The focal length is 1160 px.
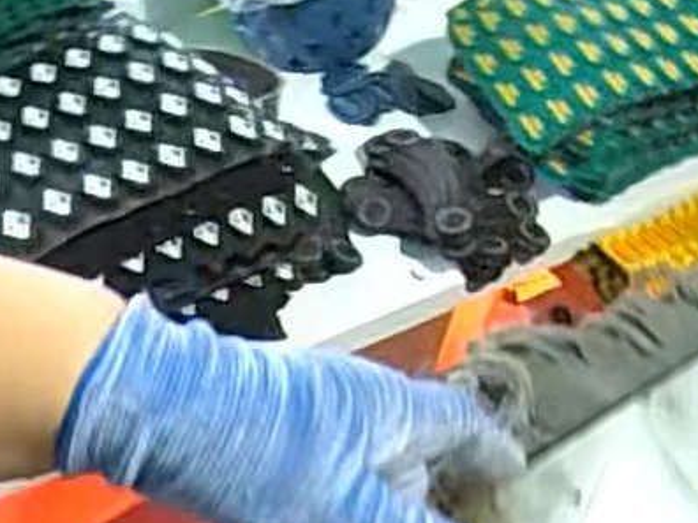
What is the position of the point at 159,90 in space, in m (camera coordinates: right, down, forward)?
(-0.112, -0.101, 0.678)

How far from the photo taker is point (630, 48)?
857 mm

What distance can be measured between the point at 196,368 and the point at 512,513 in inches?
5.02

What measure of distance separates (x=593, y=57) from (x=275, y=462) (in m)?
0.59

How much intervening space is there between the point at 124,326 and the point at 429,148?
0.57 metres

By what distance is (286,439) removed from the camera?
1.140 ft

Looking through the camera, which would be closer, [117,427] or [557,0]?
[117,427]

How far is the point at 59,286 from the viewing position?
35.7 centimetres

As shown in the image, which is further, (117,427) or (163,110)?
(163,110)

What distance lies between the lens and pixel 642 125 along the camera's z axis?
857mm

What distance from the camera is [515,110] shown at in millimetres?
847

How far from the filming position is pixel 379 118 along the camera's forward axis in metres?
0.94

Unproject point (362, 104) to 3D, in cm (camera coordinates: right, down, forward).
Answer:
(1.1, -13.0, 95.2)

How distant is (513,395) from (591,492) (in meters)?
0.07

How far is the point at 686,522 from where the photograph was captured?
404 millimetres

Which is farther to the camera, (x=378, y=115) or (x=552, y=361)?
(x=378, y=115)

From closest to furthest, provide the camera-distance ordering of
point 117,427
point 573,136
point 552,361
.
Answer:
point 117,427, point 552,361, point 573,136

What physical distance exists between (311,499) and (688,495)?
0.14m

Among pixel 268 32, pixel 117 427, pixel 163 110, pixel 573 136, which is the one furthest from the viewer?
pixel 268 32

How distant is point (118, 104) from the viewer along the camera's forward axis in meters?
0.67

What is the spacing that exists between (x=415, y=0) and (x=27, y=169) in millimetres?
528

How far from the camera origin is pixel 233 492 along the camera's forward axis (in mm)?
342

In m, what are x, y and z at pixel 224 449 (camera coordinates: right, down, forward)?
(-0.036, 0.055, 0.341)
